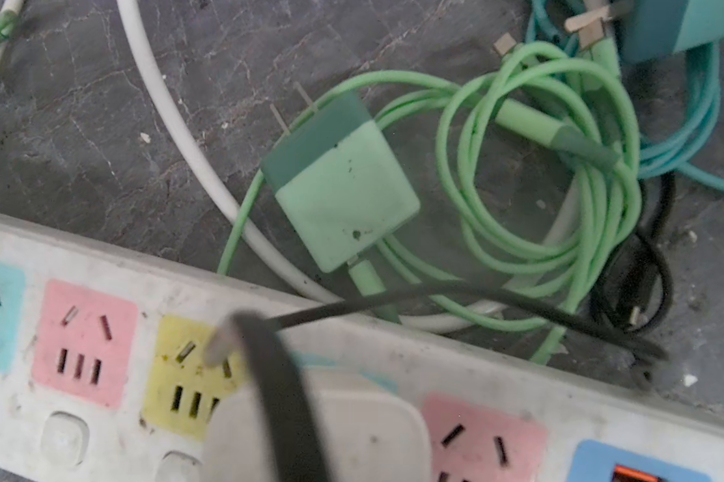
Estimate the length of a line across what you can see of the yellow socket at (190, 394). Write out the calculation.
Physical size ≈ 3.5 cm
Edges: (180, 435), (209, 324)
Apparent size = √((209 − 180)² + (435 − 324)²) = 115 px
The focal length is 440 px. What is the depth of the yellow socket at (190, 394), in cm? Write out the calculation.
Depth = focal length × physical size / apparent size = 440 × 3.5 / 115 = 13.4 cm
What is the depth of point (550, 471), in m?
0.121
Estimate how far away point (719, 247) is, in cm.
15.7
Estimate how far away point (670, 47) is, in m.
0.144
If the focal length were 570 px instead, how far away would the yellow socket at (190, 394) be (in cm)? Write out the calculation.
Depth = focal length × physical size / apparent size = 570 × 3.5 / 115 = 17.3 cm
